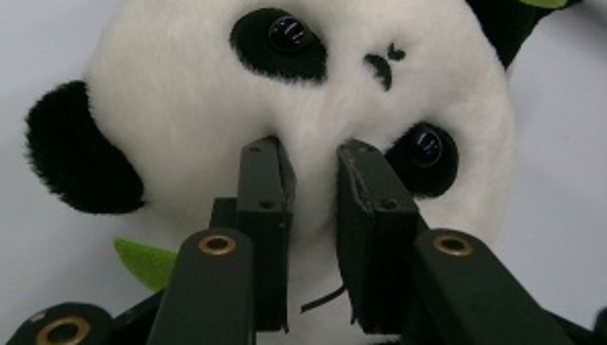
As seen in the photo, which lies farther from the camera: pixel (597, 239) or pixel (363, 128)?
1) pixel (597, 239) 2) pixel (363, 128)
1
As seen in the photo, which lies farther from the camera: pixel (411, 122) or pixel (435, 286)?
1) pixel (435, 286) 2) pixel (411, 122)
2
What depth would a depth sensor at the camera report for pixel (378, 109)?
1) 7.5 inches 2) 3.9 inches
2
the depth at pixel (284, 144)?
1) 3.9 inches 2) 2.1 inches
1
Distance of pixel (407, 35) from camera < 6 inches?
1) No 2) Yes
2
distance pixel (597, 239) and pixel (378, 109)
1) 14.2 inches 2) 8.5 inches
2
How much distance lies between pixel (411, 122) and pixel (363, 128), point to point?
0.5 inches.
